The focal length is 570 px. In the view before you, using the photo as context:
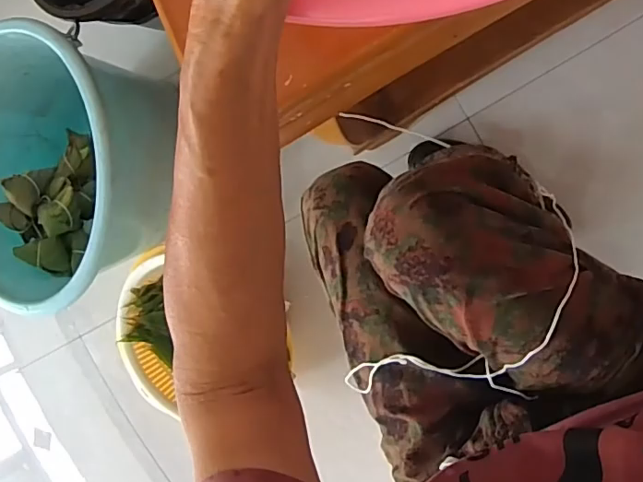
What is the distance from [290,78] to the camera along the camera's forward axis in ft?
1.112

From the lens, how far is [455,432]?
0.460 m

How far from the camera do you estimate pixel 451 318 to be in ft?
1.271

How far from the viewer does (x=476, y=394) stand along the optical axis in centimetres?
45.0

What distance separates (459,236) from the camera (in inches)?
14.37

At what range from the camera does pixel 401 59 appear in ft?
1.114

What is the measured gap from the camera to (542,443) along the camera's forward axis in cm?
29.6

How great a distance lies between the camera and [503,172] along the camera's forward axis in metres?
0.426
